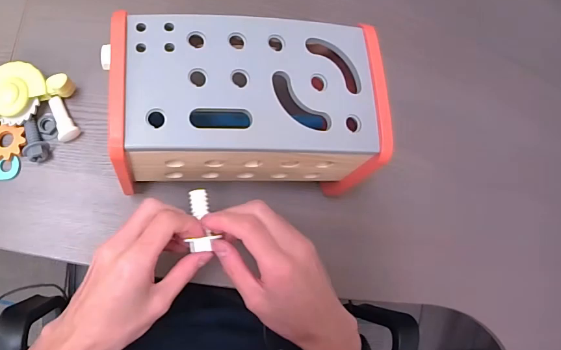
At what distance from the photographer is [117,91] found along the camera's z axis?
29.5 centimetres

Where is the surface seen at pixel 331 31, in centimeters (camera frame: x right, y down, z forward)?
(5.6, -13.4, 36.6)

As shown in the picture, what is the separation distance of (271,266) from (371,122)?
0.528 ft

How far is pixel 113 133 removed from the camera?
0.292m

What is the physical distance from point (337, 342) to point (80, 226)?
313 millimetres

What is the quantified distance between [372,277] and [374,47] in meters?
0.309

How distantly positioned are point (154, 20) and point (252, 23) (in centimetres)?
8.7

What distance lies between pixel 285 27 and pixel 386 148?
0.463 ft

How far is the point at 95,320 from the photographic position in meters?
0.269

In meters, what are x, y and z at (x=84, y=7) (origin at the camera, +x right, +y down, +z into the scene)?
(-0.247, -0.232, 0.456)

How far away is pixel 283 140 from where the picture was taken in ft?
1.107

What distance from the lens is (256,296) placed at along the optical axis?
32.3 cm

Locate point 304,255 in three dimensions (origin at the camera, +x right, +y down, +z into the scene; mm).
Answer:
(22, 64, 325)

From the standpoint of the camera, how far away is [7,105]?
1.237ft

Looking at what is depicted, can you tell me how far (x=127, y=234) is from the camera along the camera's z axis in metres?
0.289

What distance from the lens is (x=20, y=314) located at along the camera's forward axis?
0.400 m

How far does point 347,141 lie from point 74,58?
0.350 metres

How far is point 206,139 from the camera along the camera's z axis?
319 millimetres
